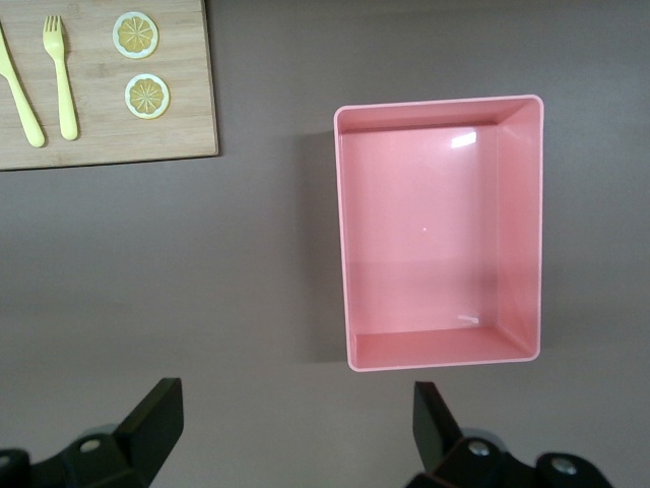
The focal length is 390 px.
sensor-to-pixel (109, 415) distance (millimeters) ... 606
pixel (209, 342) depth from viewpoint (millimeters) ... 588
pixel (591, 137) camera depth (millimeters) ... 542
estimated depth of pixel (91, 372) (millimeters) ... 596
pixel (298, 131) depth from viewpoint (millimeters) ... 543
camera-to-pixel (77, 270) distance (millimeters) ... 573
